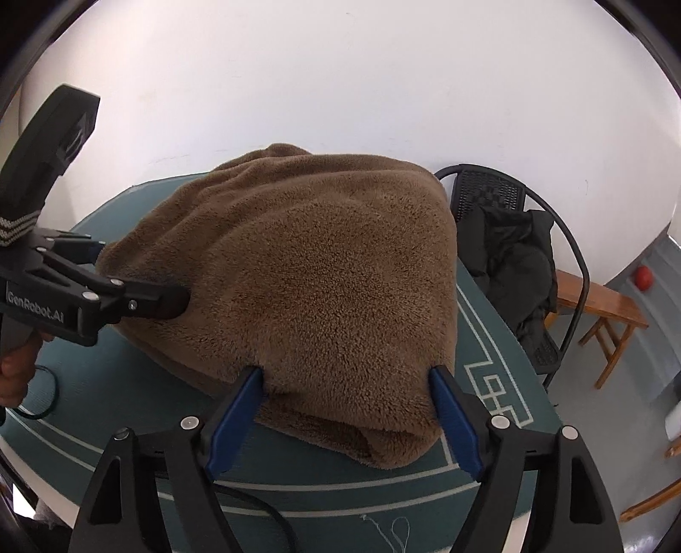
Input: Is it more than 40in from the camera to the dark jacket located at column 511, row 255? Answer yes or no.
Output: No
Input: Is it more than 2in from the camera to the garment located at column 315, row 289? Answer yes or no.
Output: Yes
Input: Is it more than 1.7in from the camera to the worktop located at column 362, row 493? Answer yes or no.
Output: Yes
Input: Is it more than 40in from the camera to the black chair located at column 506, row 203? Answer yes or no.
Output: No
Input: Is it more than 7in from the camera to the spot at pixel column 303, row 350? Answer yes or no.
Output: No
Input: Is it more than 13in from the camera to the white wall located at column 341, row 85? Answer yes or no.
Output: Yes
